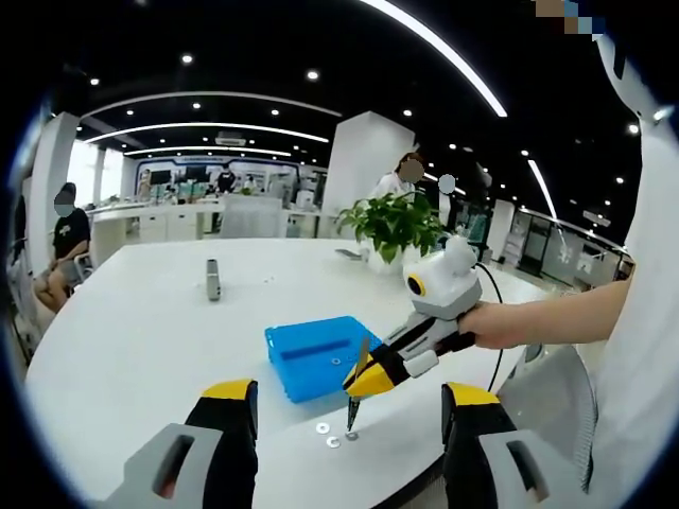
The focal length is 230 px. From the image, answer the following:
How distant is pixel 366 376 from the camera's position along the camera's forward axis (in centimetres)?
20.9

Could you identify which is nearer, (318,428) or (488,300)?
(318,428)

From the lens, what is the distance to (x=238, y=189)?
445.7cm

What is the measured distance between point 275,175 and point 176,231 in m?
3.41

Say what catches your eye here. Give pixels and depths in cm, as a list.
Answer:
- blue container (308, 360): 34.8 cm

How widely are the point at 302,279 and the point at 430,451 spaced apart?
57.9cm

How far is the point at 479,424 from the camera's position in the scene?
0.06 meters

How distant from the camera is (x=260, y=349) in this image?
35.0 cm

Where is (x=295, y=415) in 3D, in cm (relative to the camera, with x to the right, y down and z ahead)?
(-7.3, 18.2, 24.3)

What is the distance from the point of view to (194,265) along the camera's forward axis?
24.35 inches

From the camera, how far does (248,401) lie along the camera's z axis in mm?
81

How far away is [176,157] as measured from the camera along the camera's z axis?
11.574 ft

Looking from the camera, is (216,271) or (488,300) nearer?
(216,271)

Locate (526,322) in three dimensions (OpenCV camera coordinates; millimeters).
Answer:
(195, 54, 190)

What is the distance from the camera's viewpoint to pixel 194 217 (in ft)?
6.41

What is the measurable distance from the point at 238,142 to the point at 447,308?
571.1 centimetres

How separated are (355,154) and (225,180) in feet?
10.82
